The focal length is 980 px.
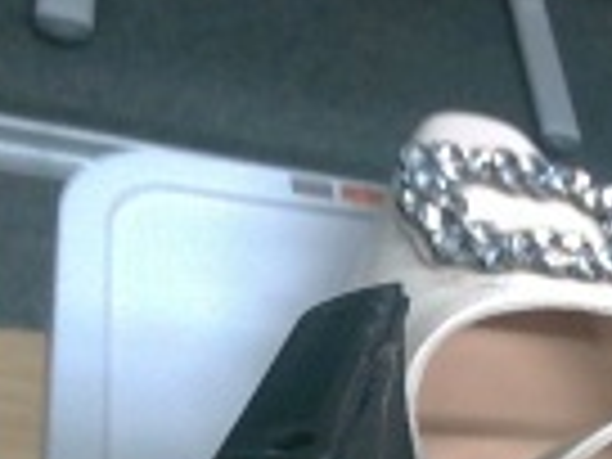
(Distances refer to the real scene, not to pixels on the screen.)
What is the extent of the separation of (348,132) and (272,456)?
51.28 inches

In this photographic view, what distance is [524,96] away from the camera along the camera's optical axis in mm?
1564

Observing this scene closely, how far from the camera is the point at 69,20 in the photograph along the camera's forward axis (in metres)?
1.28

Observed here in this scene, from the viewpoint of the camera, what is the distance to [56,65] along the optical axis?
1279mm

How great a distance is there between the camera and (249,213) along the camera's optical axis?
8.51 inches

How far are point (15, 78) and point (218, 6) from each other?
0.33 metres

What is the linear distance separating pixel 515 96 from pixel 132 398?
1444mm

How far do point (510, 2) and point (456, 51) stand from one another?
0.21 meters

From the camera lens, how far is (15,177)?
3.845ft

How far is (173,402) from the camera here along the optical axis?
0.596 feet

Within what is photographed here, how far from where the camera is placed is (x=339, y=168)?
4.320 feet

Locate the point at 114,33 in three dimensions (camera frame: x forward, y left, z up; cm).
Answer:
(134.7, 23.2, 24.4)

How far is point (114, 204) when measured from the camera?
8.00 inches

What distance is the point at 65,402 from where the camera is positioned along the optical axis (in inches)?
6.86

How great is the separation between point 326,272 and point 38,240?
957 mm

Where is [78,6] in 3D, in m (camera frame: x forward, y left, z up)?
(1.298, 0.264, 0.265)

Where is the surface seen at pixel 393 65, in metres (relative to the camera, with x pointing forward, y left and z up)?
(1.500, -0.136, 0.245)

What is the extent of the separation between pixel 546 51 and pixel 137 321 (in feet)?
4.96
